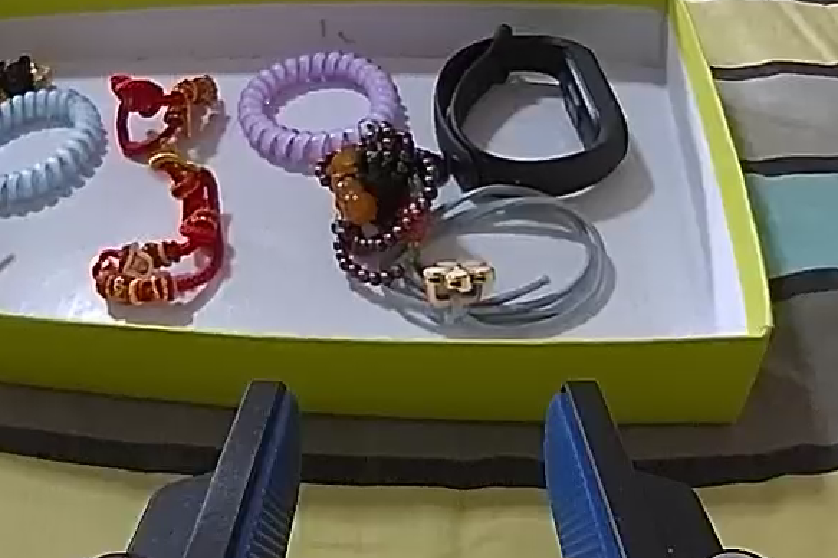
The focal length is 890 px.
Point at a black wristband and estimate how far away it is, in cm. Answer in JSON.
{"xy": [482, 62], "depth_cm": 27.8}
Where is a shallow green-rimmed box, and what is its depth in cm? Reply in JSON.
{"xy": [674, 348], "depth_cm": 17.5}
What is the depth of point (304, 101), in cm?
29.1
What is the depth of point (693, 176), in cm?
24.9
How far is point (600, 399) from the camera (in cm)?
11.1
